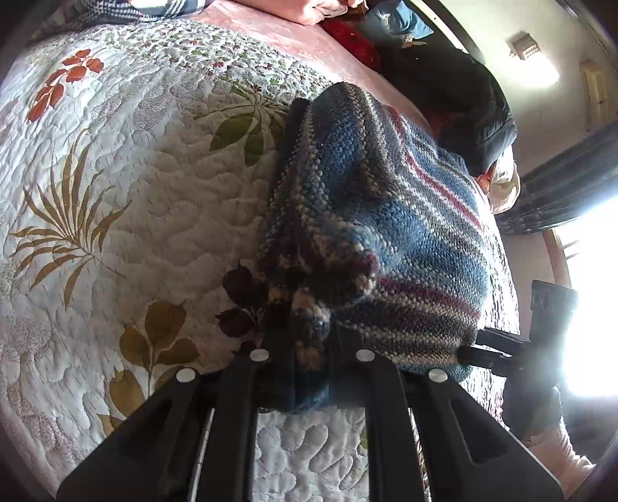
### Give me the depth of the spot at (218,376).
About 7 cm

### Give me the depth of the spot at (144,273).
About 10 cm

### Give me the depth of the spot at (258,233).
About 16 cm

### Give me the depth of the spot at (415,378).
About 7 cm

